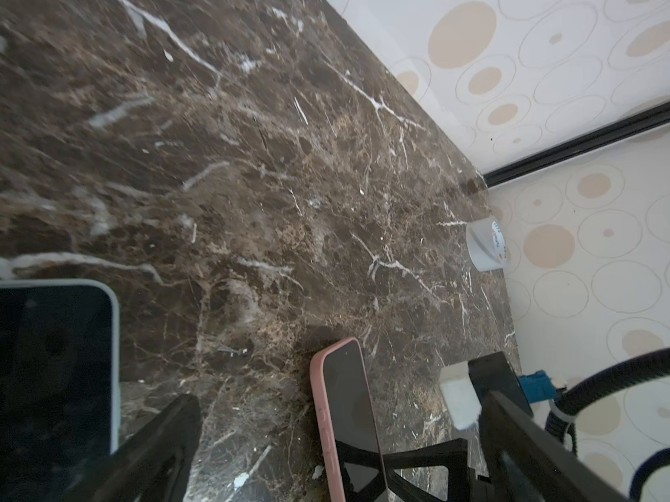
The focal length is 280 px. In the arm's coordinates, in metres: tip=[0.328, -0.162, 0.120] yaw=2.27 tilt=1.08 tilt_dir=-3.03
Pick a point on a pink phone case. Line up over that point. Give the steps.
Pink phone case: at (317, 363)
Where the gripper would land: (203, 389)
Gap right in the image ≈ 0.072 m
Gap up in the image ≈ 0.014 m
Image right, in the arm's axes = (cos(yaw), sin(yaw)) = (cos(2.27), sin(2.27)) = (-0.644, 0.765)
Image up, in the arm's axes = (-sin(yaw), cos(yaw)) = (-0.765, -0.644)
Move = gap right × image right + gap up × image up = 0.072 × (-0.644, 0.765) + 0.014 × (-0.765, -0.644) = (-0.057, 0.046) m
New position = tip + move = (0.328, -0.162) + (-0.057, 0.046) = (0.271, -0.116) m
Length of the move = √((-0.057)² + 0.046²) = 0.073 m
Lined up before moving (within 0.02 m)? 0.073 ≥ 0.02, so no
